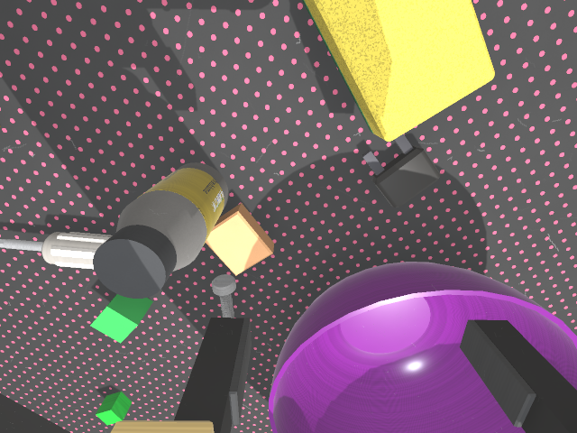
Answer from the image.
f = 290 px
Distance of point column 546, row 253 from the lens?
The depth is 23.1 centimetres.
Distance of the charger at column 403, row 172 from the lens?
The depth is 19.0 centimetres.
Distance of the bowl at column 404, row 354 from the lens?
The depth is 27.1 centimetres.
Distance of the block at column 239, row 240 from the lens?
The depth is 20.8 centimetres.
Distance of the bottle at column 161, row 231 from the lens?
The depth is 13.0 centimetres.
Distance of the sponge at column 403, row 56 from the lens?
The depth is 14.4 centimetres.
